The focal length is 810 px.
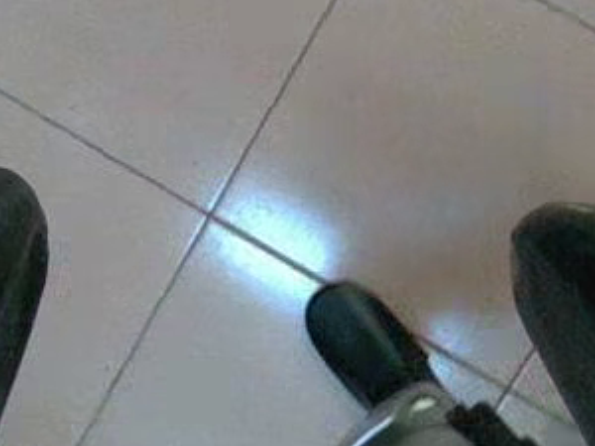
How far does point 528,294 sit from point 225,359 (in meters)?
0.618

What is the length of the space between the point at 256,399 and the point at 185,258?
0.452ft

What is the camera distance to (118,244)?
2.296 ft

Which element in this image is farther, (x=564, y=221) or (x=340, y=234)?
(x=340, y=234)

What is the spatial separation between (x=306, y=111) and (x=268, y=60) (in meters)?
0.053

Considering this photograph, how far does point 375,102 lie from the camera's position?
2.188 feet

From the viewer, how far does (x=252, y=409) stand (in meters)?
0.707

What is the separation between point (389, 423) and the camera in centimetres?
37.2

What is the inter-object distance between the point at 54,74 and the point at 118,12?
78 mm

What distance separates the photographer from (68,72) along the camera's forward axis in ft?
2.245

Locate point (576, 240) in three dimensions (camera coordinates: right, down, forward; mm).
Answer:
(31, 2, 93)

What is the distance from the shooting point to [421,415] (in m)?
0.362

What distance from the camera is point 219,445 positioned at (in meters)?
0.714

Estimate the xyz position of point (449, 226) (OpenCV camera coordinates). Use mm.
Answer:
(124, 3, 678)

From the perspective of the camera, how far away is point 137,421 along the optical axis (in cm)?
71.8

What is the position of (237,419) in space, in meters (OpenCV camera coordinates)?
(-0.054, 0.172, 0.709)

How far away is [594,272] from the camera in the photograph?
0.088 m

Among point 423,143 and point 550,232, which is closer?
point 550,232

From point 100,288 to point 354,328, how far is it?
8.88 inches

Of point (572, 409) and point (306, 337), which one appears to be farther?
point (306, 337)

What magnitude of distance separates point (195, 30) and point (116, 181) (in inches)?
5.78
